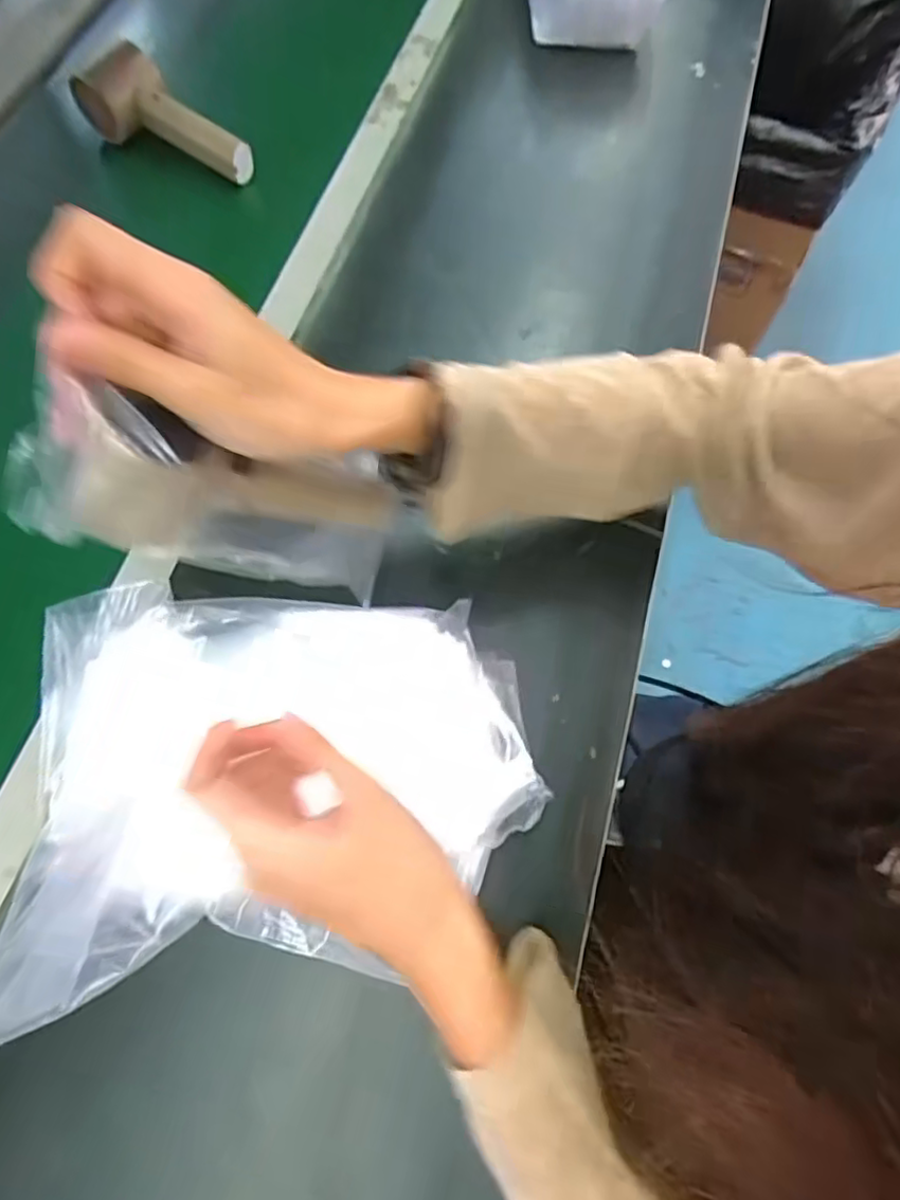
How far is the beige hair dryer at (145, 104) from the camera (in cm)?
53.3
